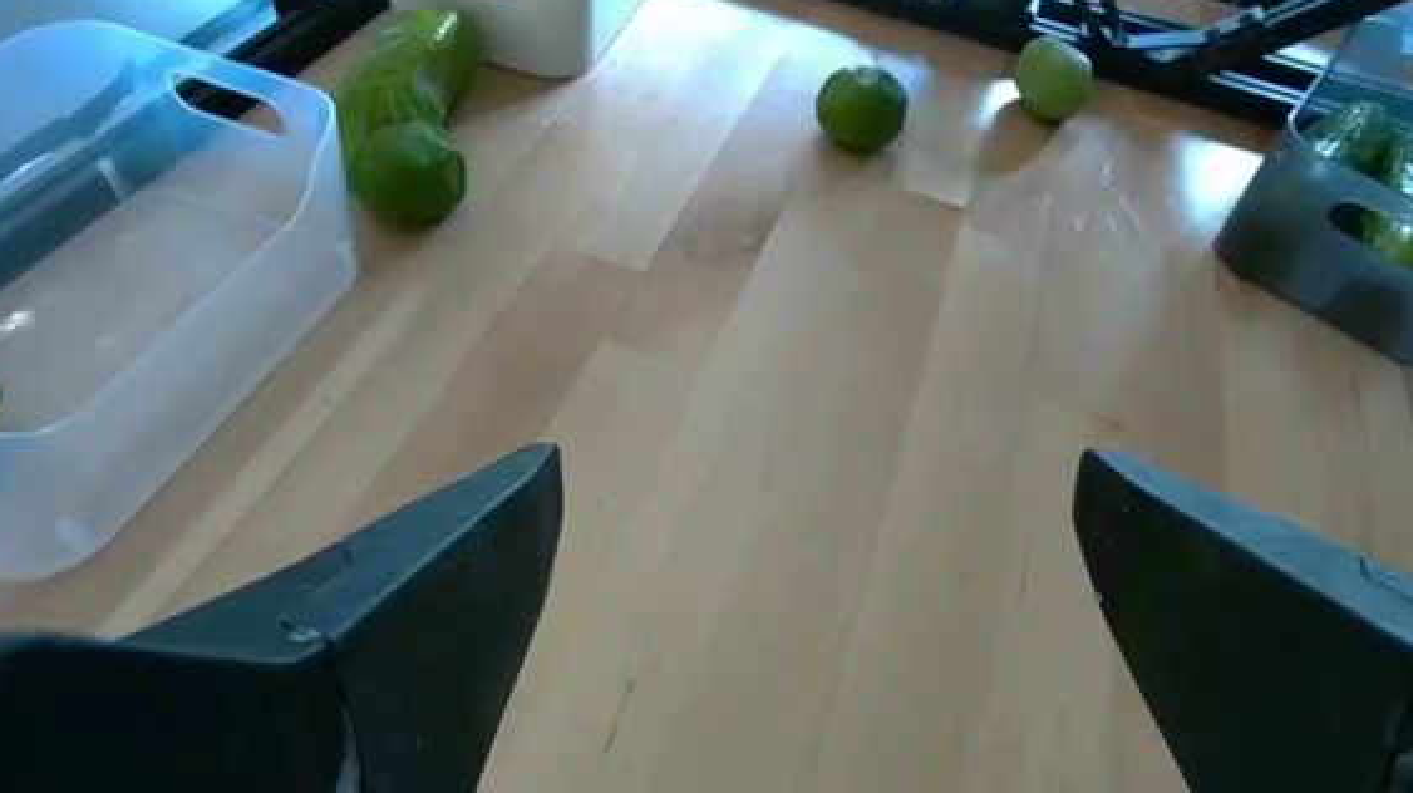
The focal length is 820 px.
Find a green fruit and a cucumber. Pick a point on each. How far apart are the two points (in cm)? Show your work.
Green fruit: at (864, 101), depth ≈ 45.6 cm
Cucumber: at (1349, 136), depth ≈ 47.5 cm
Difference across the image ≈ 29.0 cm
Depth difference = 47.5 - 45.6 = 1.9 cm
Total distance = √(difference across the image² + depth difference²) = √(29.0² + 1.9²) = 29.1 cm
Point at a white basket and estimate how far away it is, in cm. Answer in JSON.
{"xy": [550, 18], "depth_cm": 46.1}
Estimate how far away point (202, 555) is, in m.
0.286
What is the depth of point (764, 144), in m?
0.473
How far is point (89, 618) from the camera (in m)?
0.269
